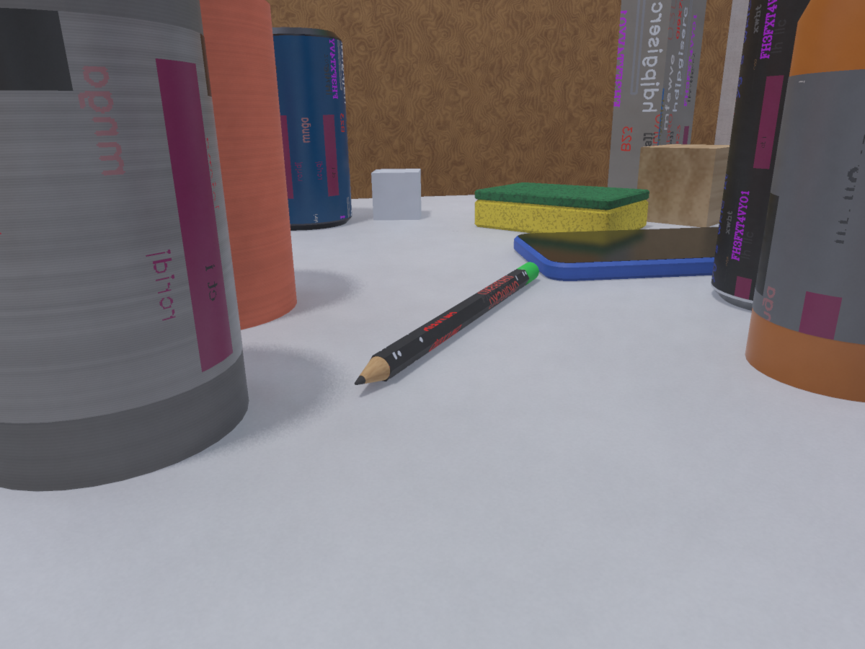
### Checking: how far is the can at column 313, row 126 from pixel column 16, row 454 (cm)? Return JSON.
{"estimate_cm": 30.4}

### I want the depth gap: how far behind the sponge at column 560, row 208 is the block at column 396, row 194 (cm)? Return JSON.
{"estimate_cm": 7.1}

### Assess if the can at column 313, row 126 is at a larger distance from the camera than the pencil at column 443, row 327. Return JSON.
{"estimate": true}

